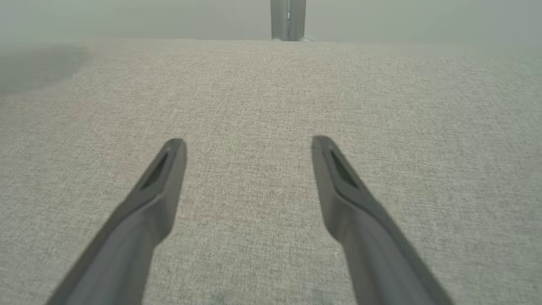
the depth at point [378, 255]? Around 7.3 centimeters.
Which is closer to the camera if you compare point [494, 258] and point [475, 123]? Point [494, 258].
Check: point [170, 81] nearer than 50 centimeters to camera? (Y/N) Y.
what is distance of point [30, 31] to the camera Around 72.5 centimeters.
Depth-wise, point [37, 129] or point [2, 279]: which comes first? Point [2, 279].
